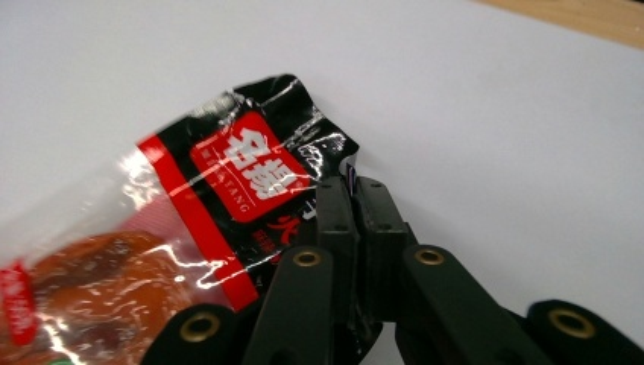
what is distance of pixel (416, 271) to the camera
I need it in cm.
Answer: It's 6.5 centimetres away.
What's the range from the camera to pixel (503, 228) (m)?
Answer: It's about 0.120 metres away.
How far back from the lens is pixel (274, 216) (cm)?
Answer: 10.5 centimetres from the camera.
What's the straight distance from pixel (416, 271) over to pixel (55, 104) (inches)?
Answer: Straight line: 7.0 inches.
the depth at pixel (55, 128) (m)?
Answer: About 0.147 metres from the camera.
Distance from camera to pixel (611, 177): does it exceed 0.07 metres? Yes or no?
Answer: Yes.
